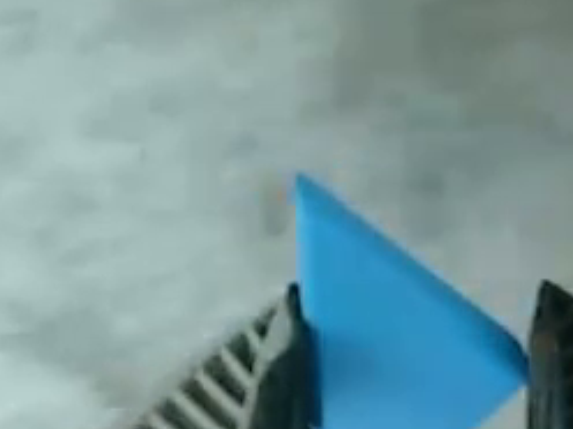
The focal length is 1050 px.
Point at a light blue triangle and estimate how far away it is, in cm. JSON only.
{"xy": [377, 400], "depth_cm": 12.0}
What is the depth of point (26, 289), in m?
0.158
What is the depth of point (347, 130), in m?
0.143
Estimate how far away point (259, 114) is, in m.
0.143
